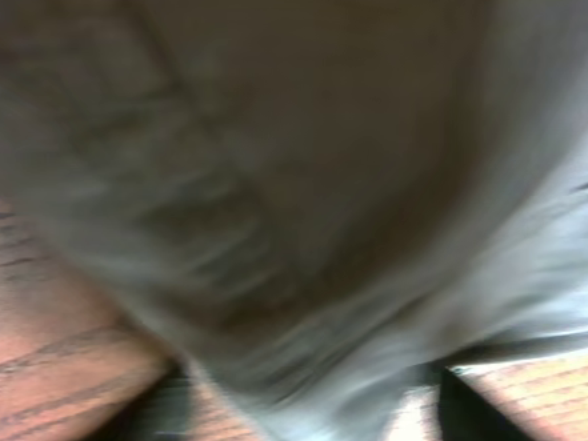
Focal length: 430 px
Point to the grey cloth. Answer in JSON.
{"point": [327, 183]}
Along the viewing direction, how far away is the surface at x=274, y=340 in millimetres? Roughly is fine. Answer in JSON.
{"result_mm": 83}
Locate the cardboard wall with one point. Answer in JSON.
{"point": null}
